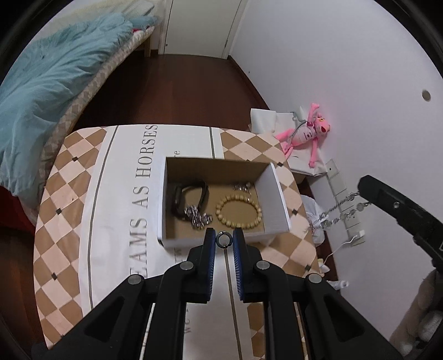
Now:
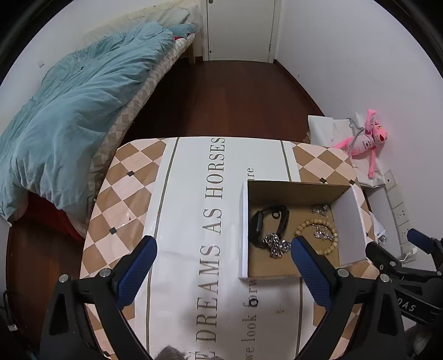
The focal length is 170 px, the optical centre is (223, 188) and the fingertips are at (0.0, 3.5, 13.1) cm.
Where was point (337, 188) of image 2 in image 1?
[256, 165]
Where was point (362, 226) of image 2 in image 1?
[282, 200]
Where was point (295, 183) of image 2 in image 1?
[213, 160]
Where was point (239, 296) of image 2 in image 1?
[165, 265]
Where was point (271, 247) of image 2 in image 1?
[191, 218]
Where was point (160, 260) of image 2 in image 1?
[96, 235]
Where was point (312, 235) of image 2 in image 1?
[234, 209]
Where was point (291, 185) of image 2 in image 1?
[209, 161]
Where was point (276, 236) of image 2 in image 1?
[195, 208]
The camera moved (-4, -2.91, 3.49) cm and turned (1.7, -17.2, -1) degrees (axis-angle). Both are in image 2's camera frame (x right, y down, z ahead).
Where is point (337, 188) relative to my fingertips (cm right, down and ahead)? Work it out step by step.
Match in image 1: (256, 165)
Lens distortion: too large to triangulate
Depth by eye ≈ 22.0 cm
Right of the camera ≈ 17.7 cm
Down from the camera ≈ 0.0 cm
From the fingertips = (right, down, depth) - fingertips = (17.7, 0.0, 22.0) - (0.0, 3.5, 13.1) = (17.7, -3.5, 8.9) cm
Between the fingers? no
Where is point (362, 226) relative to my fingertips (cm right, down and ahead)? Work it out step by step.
Match in image 1: (282, 200)
Lens distortion: too large to triangulate
Depth by eye ≈ 17.9 cm
Right of the camera ≈ 20.1 cm
Down from the camera ≈ 5.5 cm
From the fingertips = (right, down, depth) - fingertips = (20.1, 5.5, 17.9) - (0.0, 3.5, 13.1) = (20.1, 2.0, 4.8) cm
Between the fingers? no
